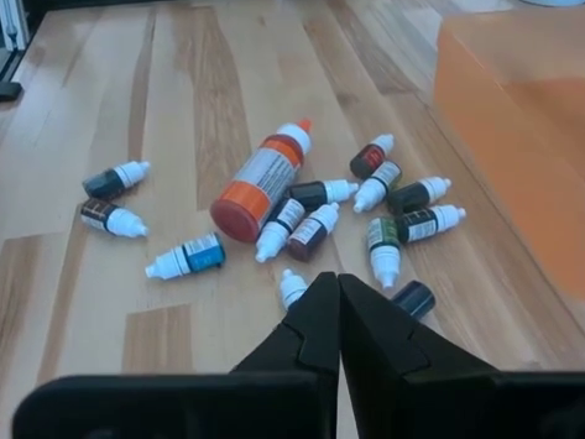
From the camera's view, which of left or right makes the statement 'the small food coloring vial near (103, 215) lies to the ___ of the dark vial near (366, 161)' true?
Left.
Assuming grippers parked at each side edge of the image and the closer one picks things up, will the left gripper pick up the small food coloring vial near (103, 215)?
Yes.
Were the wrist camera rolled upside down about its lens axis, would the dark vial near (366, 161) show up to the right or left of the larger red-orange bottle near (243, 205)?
Left.
